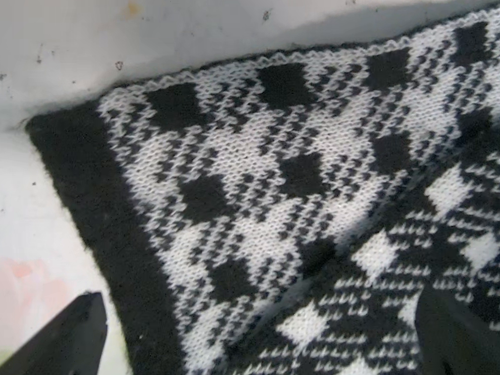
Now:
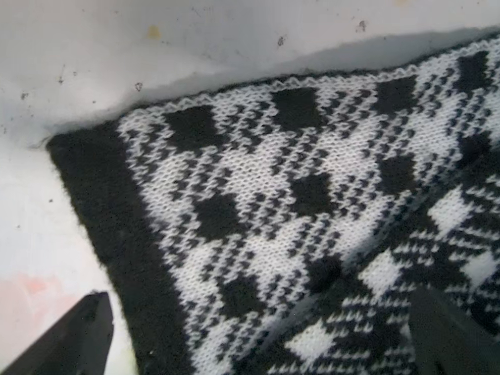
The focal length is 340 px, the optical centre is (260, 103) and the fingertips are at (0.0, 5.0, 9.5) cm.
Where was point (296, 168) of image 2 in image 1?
[285, 148]
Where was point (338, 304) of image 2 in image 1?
[331, 285]
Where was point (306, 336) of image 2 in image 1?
[298, 319]
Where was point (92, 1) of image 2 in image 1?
out of view
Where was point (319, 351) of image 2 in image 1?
[312, 334]
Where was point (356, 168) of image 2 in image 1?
[348, 147]
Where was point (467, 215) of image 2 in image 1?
[467, 194]
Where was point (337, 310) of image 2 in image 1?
[329, 292]
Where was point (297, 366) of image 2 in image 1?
[290, 349]
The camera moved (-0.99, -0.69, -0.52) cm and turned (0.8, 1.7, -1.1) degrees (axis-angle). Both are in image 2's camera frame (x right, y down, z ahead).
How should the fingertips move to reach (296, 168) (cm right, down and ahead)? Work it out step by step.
In image 1: (285, 148)
Lens distortion: small
With the camera's turn undone = (285, 148) rotated by (-0.8, -1.7, 1.1) degrees = (274, 153)
Shift in x = 274 - 296 = -22 px
Pixels from centre = 274 - 260 = 14 px
Depth = (focal length · move right - pixels from centre · move ahead) / shift = (340 · (-0.99) - 14 · (-0.52)) / (-22) = (-336.6 - (-7.28)) / (-22) = -329.32 / (-22) = 15.0 cm
Right of the camera ≈ 1.6 cm
Down from the camera ≈ 2.7 cm
From the fingertips = (right, down, depth) - fingertips = (1.6, 2.7, 15.0) - (0.0, 5.0, 9.5) = (1.6, -2.3, 5.5) cm
Would the fingertips close on that exact spot? no
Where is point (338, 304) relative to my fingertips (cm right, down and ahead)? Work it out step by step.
In image 1: (331, 285)
Lens distortion: small
With the camera's turn undone = (331, 285) rotated by (-0.8, -1.7, 1.1) degrees = (317, 291)
Shift in x = 317 - 338 = -21 px
Pixels from centre = 317 - 260 = 57 px
Depth = (focal length · move right - pixels from centre · move ahead) / shift = (340 · (-0.99) - 57 · (-0.52)) / (-21) = (-336.6 - (-29.64)) / (-21) = -306.96 / (-21) = 14.6 cm
Right of the camera ≈ 3.4 cm
Down from the camera ≈ 8.1 cm
From the fingertips = (right, down, depth) - fingertips = (3.4, 8.1, 14.6) - (0.0, 5.0, 9.5) = (3.4, 3.1, 5.1) cm
Would the fingertips close on that exact spot? no
